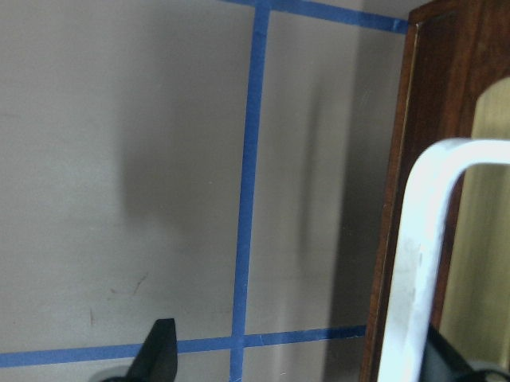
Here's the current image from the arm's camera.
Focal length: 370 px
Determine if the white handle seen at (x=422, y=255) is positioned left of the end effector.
No
